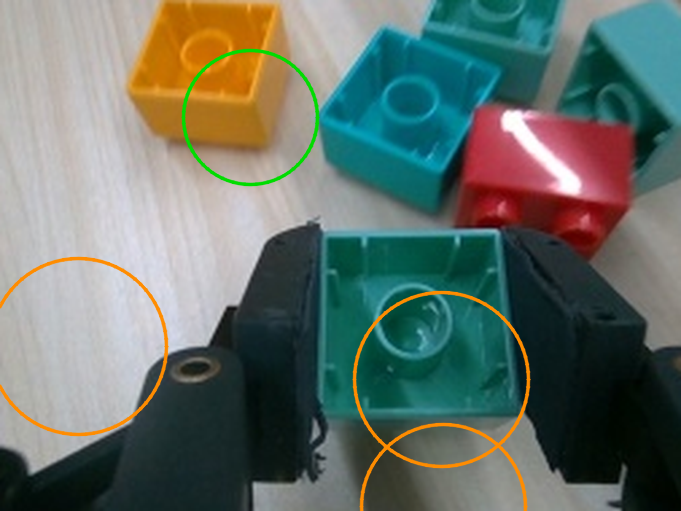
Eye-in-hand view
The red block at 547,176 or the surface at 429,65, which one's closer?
The red block at 547,176.
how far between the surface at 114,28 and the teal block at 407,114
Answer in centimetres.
10.0 cm.
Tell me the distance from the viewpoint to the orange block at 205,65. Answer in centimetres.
14.9 cm.
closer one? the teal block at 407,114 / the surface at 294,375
The surface at 294,375.
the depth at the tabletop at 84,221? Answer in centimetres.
15.1 cm.
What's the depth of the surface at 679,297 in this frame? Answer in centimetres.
13.0 cm.
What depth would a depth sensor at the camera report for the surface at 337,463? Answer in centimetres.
12.2 cm.
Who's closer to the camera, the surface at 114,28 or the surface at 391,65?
The surface at 391,65.
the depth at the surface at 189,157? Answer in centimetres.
15.6 cm.
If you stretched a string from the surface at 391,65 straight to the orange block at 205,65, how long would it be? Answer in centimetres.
4.8 cm.
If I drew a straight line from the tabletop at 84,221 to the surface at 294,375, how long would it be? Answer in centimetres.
10.0 cm.
